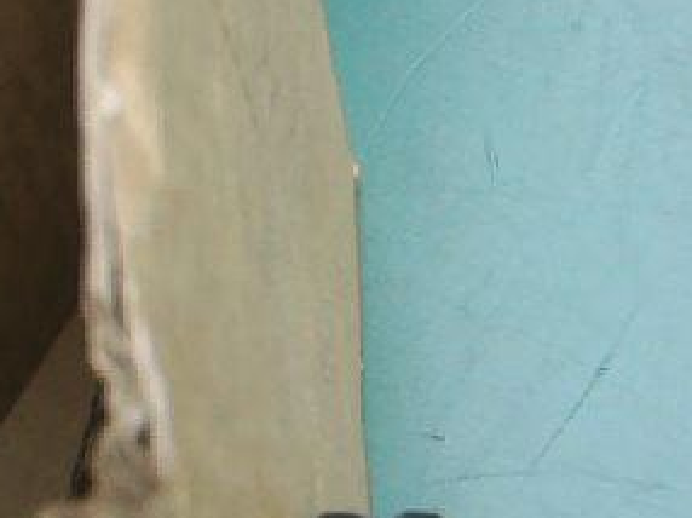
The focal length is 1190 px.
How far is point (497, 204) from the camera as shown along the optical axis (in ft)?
0.841

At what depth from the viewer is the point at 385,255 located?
0.254 m

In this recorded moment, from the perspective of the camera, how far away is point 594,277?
24.9cm

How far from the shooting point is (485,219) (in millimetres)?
255

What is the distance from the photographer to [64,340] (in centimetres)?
24.1

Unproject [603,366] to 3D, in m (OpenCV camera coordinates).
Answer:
(0.053, 0.022, 0.243)

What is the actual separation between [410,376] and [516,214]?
1.67 inches

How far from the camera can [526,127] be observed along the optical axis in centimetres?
26.2

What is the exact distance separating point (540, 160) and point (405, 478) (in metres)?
0.075

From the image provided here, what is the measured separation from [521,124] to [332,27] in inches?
1.93

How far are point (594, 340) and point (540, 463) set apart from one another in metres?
0.028

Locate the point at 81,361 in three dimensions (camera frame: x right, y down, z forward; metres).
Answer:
(-0.053, 0.021, 0.240)

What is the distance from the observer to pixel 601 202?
255mm

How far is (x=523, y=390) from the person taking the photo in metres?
0.242

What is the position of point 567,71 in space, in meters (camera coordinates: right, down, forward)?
(0.049, -0.042, 0.266)

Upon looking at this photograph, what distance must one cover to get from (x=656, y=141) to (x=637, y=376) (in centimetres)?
5.3

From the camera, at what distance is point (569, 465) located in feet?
0.775

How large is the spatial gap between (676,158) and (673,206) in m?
0.011
